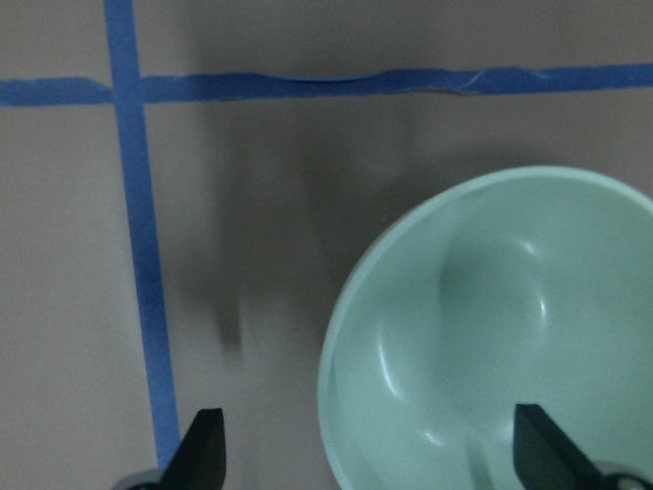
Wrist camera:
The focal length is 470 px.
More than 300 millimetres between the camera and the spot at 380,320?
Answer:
no
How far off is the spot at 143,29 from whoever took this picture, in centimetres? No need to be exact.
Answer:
17 centimetres or so.
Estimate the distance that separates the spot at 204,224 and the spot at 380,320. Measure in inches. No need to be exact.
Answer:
About 3 inches.
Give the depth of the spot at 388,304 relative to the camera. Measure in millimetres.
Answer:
About 188 millimetres.
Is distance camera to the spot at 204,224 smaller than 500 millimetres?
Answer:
yes
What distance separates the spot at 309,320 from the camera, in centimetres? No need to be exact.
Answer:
Looks like 20 centimetres.
